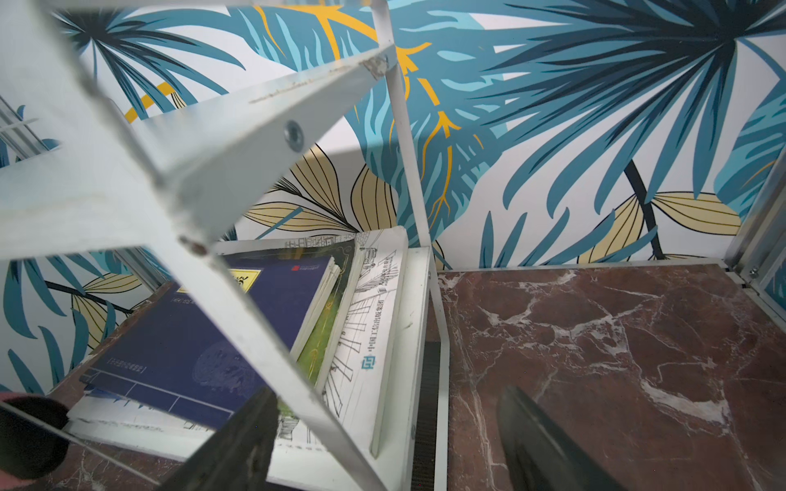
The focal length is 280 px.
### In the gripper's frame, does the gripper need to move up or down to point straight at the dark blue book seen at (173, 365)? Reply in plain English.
In the tool frame, pointing straight at the dark blue book seen at (173, 365) requires the gripper to move down.

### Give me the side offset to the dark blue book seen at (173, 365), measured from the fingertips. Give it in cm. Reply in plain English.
Centering the tool tip on the dark blue book seen at (173, 365) calls for a sideways translation of 16.2 centimetres to the left.

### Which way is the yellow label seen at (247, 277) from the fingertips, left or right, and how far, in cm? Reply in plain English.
With respect to the gripper tips, the lateral displacement of the yellow label seen at (247, 277) is 13.4 centimetres to the left.

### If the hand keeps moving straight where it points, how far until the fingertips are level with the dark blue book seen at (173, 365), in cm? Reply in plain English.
The approach-axis offset between the TCP and the dark blue book seen at (173, 365) is 8.3 centimetres.

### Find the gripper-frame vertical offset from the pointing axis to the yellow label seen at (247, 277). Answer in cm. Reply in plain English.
The up/down move of the end effector in its own frame that lines it up with the yellow label seen at (247, 277) is 5.8 centimetres down.

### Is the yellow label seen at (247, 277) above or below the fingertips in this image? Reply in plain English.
The yellow label seen at (247, 277) appears above the fingertips in the image.

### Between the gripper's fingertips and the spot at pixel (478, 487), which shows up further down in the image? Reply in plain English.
The spot at pixel (478, 487) is further down in the image.

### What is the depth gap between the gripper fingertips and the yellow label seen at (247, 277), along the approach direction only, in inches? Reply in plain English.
The forward offset of the yellow label seen at (247, 277) from the gripper's fingertips along the gripper's axis is 6.2 inches.

